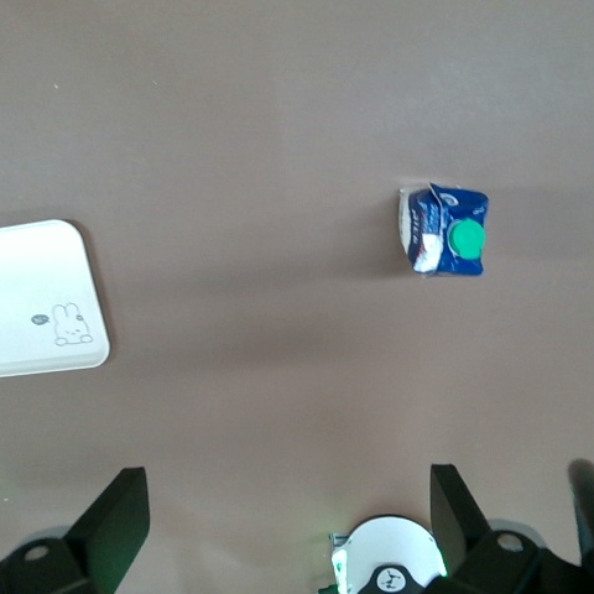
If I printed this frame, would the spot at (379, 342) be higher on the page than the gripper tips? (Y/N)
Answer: Y
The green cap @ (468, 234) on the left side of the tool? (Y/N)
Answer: N
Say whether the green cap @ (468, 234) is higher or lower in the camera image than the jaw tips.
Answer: higher
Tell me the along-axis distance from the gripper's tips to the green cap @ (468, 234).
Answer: 27.6 centimetres
